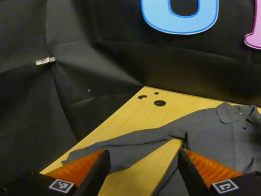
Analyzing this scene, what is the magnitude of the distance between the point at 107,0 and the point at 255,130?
0.861 m

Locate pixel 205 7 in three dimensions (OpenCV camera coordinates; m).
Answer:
(0.248, -0.349, 0.349)

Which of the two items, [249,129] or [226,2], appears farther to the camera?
[249,129]

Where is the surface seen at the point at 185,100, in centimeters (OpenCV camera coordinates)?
(24.9, 1.9, 61.9)

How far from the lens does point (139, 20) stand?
0.502m

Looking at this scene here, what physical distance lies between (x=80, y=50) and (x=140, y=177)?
0.675 metres

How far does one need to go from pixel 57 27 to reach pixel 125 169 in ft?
2.394

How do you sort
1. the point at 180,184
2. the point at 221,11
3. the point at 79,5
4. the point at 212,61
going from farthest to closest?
the point at 79,5 > the point at 212,61 > the point at 221,11 > the point at 180,184

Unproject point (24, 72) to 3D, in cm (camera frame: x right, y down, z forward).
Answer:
(-49.5, -12.1, 52.4)

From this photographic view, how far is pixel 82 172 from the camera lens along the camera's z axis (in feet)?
0.351

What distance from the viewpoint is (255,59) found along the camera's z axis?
0.368 metres

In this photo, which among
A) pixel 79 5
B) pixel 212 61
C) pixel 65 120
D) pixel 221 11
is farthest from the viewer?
pixel 65 120

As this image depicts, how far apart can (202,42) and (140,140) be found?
0.448 metres

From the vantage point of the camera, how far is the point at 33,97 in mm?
586

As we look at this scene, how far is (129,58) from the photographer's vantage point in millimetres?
664

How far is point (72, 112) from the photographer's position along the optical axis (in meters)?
0.748

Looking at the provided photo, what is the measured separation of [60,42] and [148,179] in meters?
0.730

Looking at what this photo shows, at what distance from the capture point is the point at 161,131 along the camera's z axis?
0.453 m

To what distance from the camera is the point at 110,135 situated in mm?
447

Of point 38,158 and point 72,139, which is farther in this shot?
point 72,139

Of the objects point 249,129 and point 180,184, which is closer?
point 180,184

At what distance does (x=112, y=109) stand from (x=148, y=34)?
0.510 metres

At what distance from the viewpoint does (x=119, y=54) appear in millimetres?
674
